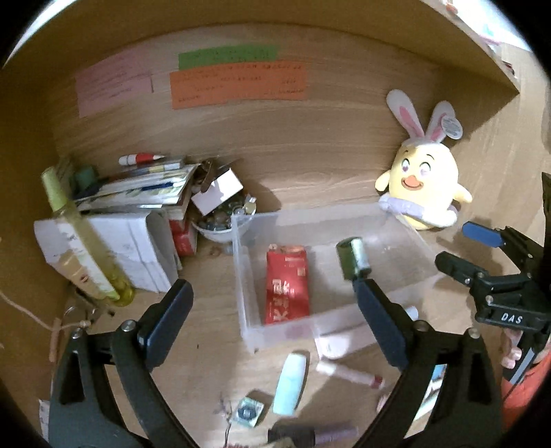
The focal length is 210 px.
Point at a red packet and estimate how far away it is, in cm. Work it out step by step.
Position in the image: (288, 284)
Opposite edges: (265, 284), (307, 285)
Span in pixels = sqrt((307 - 265)^2 + (285 - 284)^2) = 42 px
Real span: about 5.5 cm
Depth = focal length * real span / span in pixels = 210 * 5.5 / 42 = 27.5 cm
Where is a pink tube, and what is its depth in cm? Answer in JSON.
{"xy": [351, 374], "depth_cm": 17.5}
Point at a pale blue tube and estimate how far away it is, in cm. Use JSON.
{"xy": [291, 383], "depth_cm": 17.2}
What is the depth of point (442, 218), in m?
0.283
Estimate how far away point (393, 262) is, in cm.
31.0
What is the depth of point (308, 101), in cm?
30.3
